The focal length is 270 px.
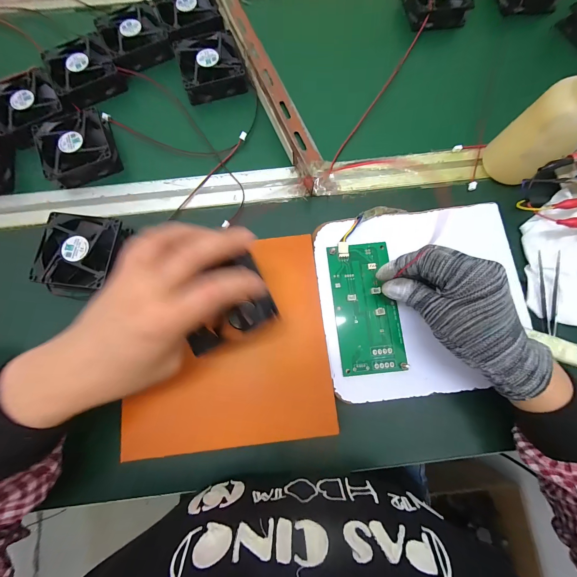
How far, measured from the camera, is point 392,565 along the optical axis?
170 mm

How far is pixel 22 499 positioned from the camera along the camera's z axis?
19.9 cm

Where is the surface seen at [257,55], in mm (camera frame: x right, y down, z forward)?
(-44, -323, 375)

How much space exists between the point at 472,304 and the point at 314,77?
0.49 meters

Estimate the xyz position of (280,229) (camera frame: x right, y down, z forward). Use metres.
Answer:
(-0.010, -0.078, 0.357)

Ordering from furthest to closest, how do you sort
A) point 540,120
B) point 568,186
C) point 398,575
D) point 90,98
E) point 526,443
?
1. point 90,98
2. point 568,186
3. point 540,120
4. point 526,443
5. point 398,575

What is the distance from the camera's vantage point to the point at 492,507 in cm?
73.5

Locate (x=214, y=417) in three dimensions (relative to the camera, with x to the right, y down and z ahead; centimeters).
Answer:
(-7.3, 12.8, 26.9)

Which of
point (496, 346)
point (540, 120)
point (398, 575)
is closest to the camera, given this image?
point (398, 575)

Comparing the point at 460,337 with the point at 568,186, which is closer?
the point at 460,337

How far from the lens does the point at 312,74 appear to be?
481mm

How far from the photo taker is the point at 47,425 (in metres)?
0.17

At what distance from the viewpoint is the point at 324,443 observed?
259mm

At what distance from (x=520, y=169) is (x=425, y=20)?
26.0cm

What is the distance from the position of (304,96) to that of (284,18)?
0.11 metres

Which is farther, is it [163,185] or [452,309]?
[163,185]

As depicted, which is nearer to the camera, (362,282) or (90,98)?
(362,282)

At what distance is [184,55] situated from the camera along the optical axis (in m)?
0.36

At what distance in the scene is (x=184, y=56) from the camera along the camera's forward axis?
0.36 meters

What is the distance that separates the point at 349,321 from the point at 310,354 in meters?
0.05

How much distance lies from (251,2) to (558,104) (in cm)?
42.5

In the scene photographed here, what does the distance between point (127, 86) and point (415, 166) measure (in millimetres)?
395

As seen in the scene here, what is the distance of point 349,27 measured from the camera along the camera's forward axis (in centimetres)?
45.0
